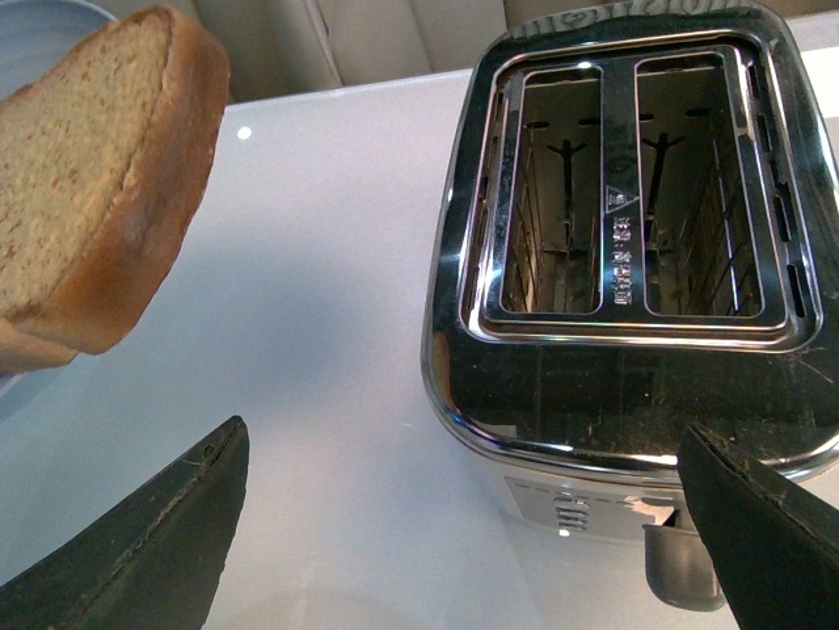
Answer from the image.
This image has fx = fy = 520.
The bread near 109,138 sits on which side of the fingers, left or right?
Looks like left.
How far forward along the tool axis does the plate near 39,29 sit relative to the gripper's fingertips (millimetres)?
It's 196 millimetres.
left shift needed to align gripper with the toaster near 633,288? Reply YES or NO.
NO
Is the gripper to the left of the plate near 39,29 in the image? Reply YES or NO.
NO
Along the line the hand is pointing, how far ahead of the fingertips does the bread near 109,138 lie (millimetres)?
60 millimetres in the pointing direction.
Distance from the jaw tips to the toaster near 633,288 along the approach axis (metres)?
0.10 metres more.
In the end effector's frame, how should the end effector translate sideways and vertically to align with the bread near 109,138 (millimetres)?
You'd move 86 millimetres left and 44 millimetres up.
